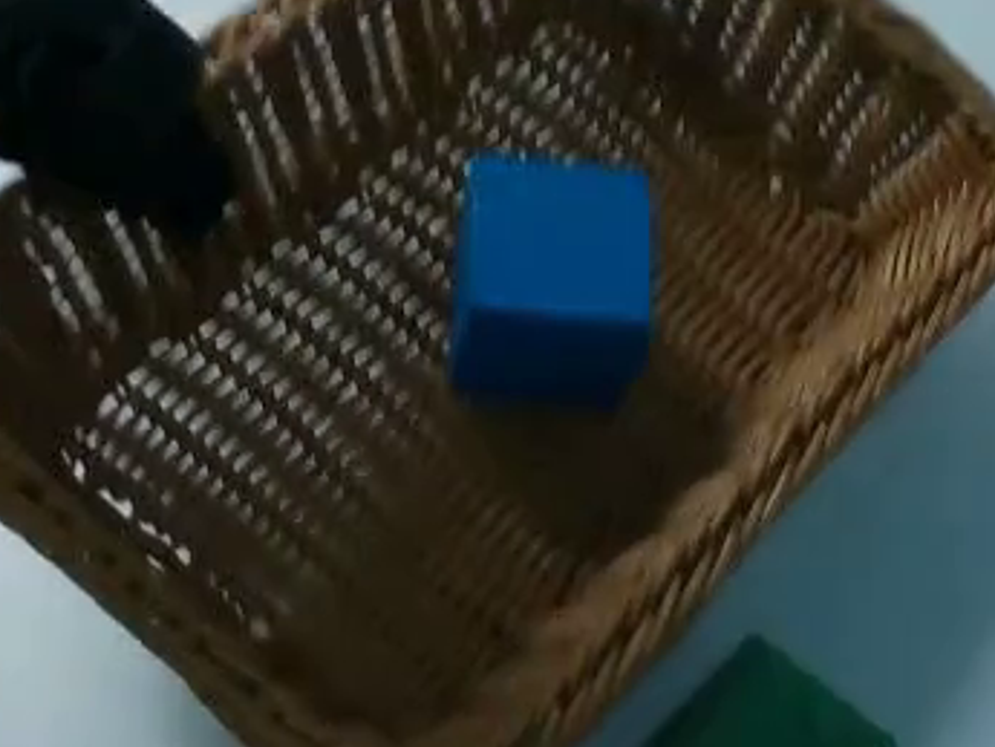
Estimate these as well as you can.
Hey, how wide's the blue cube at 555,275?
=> Probably around 5.7 cm.
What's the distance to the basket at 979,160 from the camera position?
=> The camera is 52.1 cm from the basket at 979,160.
